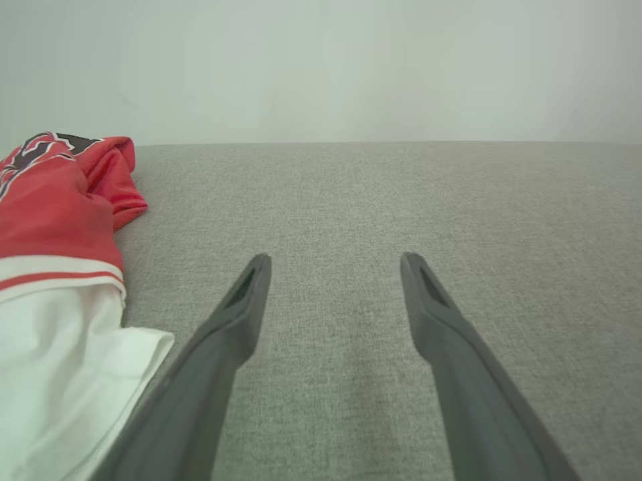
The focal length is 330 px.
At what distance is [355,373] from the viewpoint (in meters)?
0.134

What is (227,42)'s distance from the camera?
0.456m

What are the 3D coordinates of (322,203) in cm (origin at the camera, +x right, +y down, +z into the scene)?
(0.1, -2.7, 23.6)

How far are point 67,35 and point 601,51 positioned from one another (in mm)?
778

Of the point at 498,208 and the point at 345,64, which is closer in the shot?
the point at 498,208

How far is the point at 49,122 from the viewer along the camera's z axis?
49.7 cm

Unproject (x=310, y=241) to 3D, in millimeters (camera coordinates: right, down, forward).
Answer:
(-6, 1, 200)

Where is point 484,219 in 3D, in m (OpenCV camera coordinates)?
(0.111, -0.014, 0.215)

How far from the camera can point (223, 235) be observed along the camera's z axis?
0.207m

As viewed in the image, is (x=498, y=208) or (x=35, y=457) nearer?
(x=35, y=457)

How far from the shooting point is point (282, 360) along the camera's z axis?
0.456 feet

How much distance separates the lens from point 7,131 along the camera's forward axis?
0.497 meters

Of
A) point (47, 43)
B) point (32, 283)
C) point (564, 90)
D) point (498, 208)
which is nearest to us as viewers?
point (32, 283)

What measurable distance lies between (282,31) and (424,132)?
26.3cm

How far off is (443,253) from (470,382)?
0.135m

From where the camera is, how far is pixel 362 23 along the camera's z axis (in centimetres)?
45.0

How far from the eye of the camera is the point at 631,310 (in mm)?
154

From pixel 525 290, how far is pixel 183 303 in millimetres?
179

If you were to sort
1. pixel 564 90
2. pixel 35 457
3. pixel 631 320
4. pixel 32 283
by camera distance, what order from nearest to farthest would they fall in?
pixel 35 457, pixel 32 283, pixel 631 320, pixel 564 90

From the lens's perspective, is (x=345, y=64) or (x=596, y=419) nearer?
(x=596, y=419)

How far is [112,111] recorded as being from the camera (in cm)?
49.5

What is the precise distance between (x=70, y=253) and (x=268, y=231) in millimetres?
103

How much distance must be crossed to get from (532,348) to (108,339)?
0.615ft
